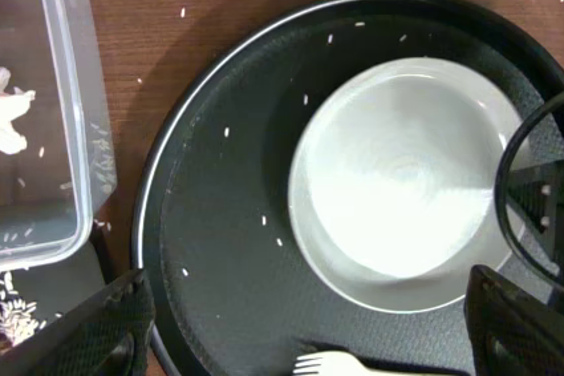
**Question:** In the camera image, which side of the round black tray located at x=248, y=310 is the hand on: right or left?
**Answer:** Right.

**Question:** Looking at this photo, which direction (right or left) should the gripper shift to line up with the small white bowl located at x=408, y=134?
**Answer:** Right.

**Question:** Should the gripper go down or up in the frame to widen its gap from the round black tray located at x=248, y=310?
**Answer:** Up.

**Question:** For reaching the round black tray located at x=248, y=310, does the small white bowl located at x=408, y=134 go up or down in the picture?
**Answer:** Down.

